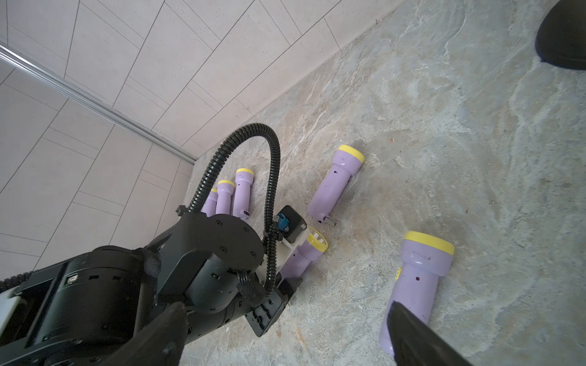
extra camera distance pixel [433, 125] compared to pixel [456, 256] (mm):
66
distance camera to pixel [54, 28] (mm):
529
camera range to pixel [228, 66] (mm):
585
